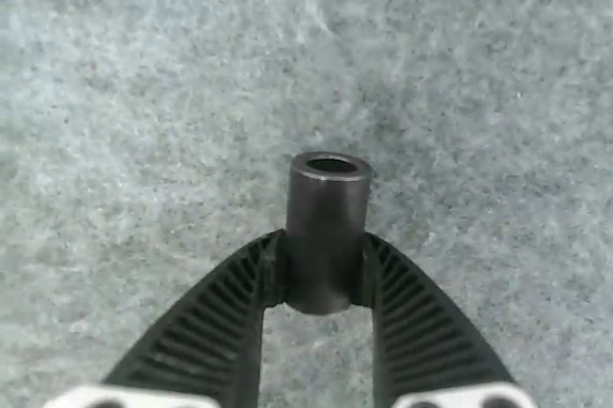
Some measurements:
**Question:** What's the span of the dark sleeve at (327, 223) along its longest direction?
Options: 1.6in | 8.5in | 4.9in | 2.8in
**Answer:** 1.6in

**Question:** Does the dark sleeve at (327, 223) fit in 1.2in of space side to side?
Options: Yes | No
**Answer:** Yes

